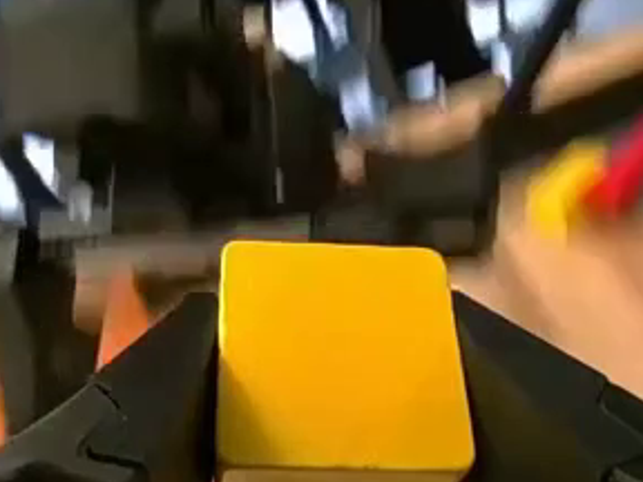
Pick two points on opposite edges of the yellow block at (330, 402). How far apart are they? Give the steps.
True span ≈ 2.9 cm
Opposite edges: (217, 402), (465, 402)
Span in pixels = 465 − 217 = 248 px
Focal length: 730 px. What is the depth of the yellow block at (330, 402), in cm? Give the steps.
Depth = focal length × true span ÷ span in pixels = 730 × 2.9 ÷ 248 = 8.5 cm
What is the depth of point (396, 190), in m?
0.185
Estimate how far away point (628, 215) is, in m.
0.514
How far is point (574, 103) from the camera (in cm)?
64.0
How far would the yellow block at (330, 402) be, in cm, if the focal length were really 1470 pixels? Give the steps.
Depth = focal length × true span ÷ span in pixels = 1470 × 2.9 ÷ 248 = 17.2 cm
